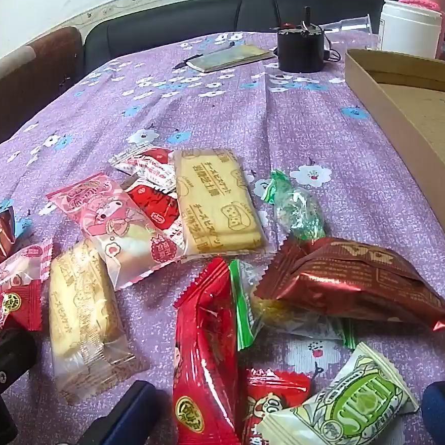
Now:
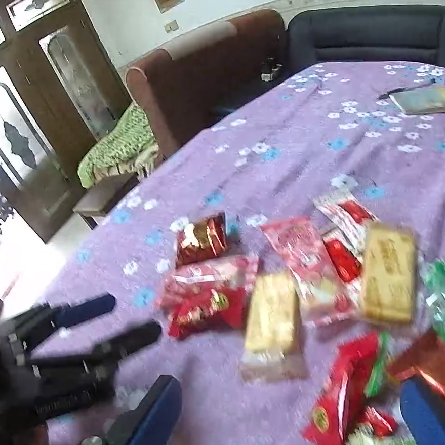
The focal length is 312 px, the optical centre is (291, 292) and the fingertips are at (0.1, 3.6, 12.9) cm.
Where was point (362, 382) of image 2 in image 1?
[229, 335]
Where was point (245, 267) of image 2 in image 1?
[39, 255]
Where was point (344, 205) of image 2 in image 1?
[145, 153]
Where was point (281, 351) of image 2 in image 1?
[99, 338]
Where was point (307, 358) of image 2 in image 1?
[139, 339]
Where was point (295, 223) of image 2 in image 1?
[88, 181]
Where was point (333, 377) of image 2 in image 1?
[182, 345]
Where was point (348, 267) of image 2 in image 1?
[161, 210]
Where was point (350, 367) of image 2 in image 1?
[200, 316]
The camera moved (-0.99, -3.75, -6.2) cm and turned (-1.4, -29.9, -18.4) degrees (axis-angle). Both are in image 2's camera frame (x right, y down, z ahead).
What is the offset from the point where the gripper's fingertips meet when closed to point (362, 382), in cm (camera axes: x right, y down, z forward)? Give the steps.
Same point in image 1: (229, 335)
Lens distortion: too large to triangulate
Depth ≈ 16.6 cm
Right of the camera ≈ 4.0 cm
Down from the camera ≈ 5.1 cm
From the fingertips = (right, down, depth) − fingertips = (4.0, 5.1, 16.6) − (0.1, 3.6, 12.9) = (3.9, 1.5, 3.7) cm
If I closed now, would that point be between the fingertips? no
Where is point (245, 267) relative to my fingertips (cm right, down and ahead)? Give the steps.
Same point in image 1: (39, 255)
Lens distortion: too large to triangulate
Depth ≈ 25.3 cm
Right of the camera = (x − centre x) × depth / focal length = (245 − 291) × 25.3 / 312 = -3.7 cm
Down from the camera = (y − centre y) × depth / focal length = (267 − 292) × 25.3 / 312 = -2.0 cm
From the fingertips = (right, down, depth) − fingertips = (-3.7, -2.0, 25.3) − (0.1, 3.6, 12.9) = (-3.8, -5.6, 12.4) cm
If I closed now, would that point be between the fingertips? no
